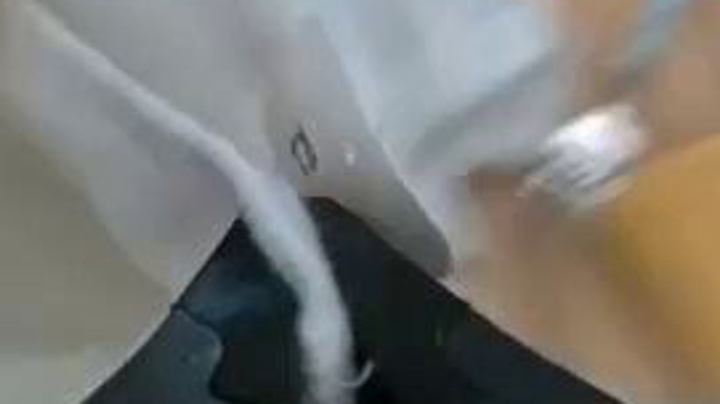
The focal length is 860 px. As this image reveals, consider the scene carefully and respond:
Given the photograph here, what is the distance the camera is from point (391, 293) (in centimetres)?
8.0

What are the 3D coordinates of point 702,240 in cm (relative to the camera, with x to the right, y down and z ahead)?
(12.8, 1.3, 35.7)

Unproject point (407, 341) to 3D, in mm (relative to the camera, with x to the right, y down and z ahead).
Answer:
(3, 11, 72)

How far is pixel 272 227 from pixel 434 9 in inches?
13.14

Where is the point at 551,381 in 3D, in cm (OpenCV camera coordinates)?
(1.3, 1.3, 6.8)

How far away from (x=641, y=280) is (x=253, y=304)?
31.3 cm

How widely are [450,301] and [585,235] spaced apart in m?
0.311

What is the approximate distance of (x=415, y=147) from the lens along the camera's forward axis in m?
0.380

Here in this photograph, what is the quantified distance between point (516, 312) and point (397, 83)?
0.109 m

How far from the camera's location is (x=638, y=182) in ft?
1.244

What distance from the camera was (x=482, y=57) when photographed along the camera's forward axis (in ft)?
1.317

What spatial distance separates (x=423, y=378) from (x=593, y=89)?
35.8 cm

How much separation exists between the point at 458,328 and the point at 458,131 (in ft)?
1.049

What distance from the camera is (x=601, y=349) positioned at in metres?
0.362

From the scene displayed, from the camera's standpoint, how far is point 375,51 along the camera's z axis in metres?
0.395

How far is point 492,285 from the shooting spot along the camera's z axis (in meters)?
0.369

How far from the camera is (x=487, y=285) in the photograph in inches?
14.53

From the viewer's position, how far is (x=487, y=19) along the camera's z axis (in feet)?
1.345
